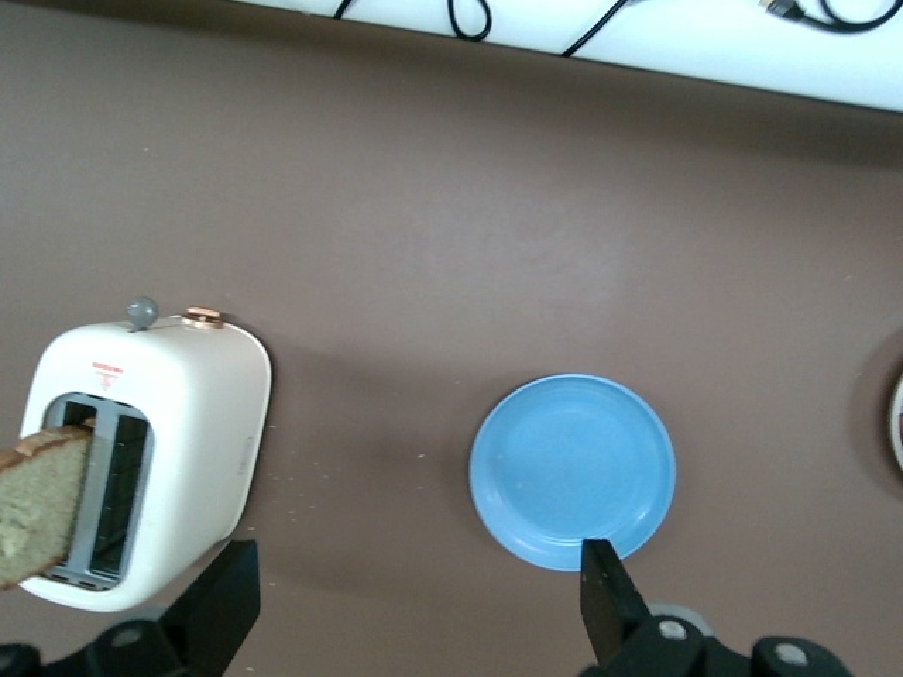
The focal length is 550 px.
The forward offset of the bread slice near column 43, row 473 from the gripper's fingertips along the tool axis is 8.4 inches.
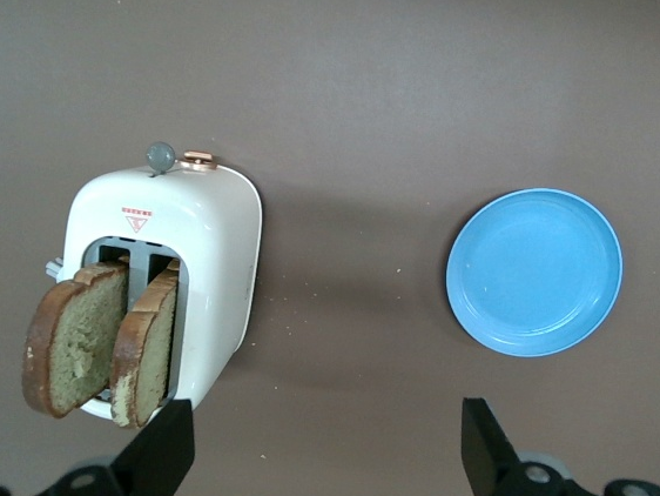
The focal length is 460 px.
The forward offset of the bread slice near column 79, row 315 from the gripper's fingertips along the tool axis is 6.5 inches.
